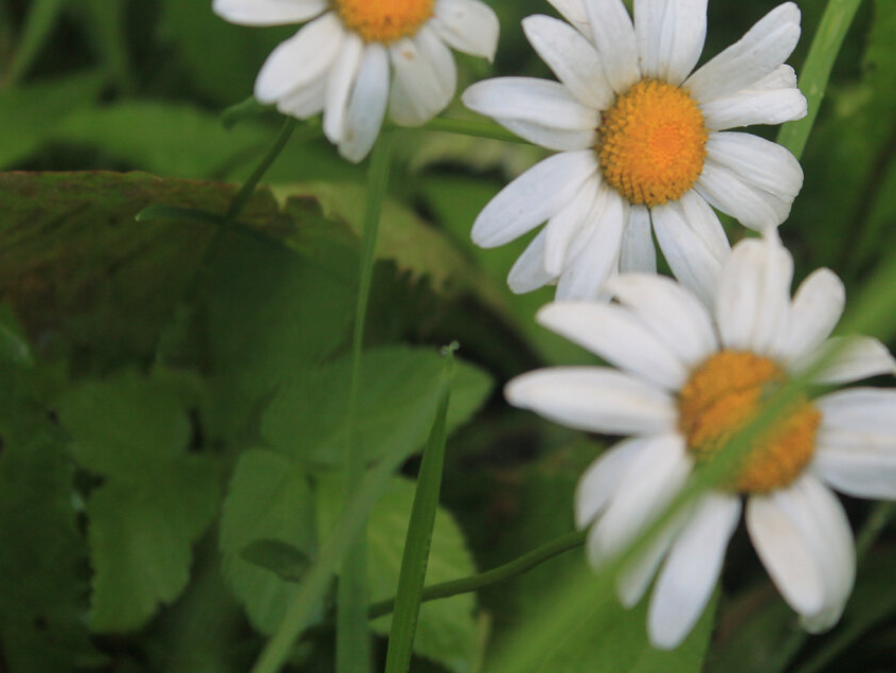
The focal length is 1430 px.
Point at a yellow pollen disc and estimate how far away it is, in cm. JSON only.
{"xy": [734, 409], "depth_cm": 13.8}
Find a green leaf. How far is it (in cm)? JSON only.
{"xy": [141, 492], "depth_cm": 17.7}
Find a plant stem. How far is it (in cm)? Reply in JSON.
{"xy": [490, 574], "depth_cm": 15.3}
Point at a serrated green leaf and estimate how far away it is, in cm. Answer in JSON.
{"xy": [376, 403], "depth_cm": 17.7}
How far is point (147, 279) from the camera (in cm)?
19.2
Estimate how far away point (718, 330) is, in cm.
14.6
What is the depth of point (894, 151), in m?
0.23
